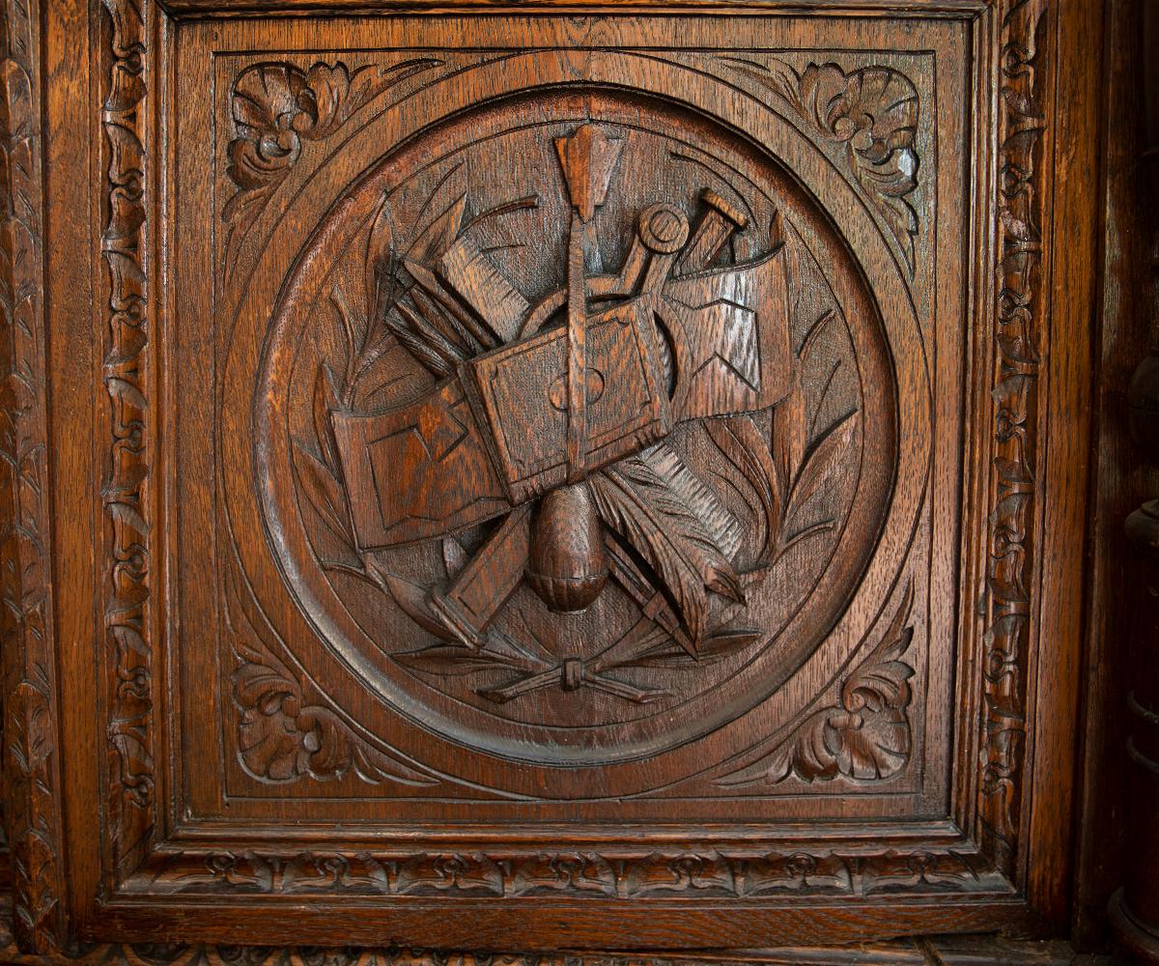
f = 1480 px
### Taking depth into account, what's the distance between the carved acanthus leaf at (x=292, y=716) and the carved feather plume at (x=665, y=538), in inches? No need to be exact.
About 8 inches, straight-line.

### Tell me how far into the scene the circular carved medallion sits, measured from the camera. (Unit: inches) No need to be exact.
I'd say 28 inches.

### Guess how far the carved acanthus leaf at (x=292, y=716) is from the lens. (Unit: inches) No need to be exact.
It's 29 inches away.

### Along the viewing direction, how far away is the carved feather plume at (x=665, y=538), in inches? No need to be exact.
About 28 inches.

